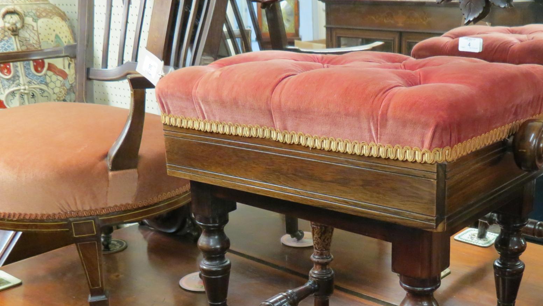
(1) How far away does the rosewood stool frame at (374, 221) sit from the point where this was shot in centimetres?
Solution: 117.6 cm
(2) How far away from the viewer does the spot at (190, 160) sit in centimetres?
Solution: 131.6 cm
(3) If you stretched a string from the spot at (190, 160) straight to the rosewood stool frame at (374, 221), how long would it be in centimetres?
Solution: 29.4 cm
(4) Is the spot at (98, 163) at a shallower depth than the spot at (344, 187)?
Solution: no
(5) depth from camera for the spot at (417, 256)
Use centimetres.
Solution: 114.1 cm
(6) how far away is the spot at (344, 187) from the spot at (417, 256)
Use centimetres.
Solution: 12.0 cm
